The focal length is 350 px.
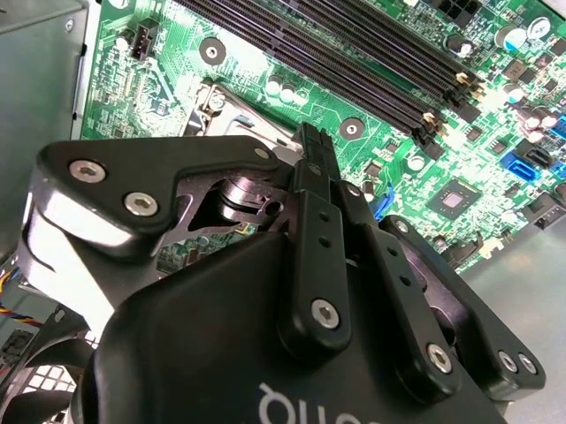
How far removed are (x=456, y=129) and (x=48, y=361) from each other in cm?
22.3

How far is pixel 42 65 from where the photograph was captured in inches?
5.76

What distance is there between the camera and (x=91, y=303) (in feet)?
0.232

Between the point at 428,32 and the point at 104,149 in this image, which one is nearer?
the point at 104,149

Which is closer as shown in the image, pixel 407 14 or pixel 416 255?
pixel 416 255

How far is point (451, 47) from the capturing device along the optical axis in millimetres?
143

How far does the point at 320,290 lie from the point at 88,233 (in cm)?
4.9

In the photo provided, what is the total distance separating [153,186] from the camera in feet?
0.265

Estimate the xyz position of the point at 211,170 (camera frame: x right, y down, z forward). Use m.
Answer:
(-0.020, -0.011, 0.099)

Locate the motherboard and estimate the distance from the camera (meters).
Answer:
(398, 150), 0.179 meters

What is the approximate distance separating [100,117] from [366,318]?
169 mm

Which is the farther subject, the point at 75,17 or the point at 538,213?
the point at 538,213

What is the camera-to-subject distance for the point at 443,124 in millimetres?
155

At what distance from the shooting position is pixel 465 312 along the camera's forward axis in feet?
0.342

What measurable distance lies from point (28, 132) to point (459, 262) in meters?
0.236

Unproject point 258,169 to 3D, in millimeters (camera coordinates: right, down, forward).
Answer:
(-7, -13, 114)

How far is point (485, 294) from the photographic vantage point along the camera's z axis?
236 millimetres

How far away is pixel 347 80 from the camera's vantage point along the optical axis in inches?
6.10
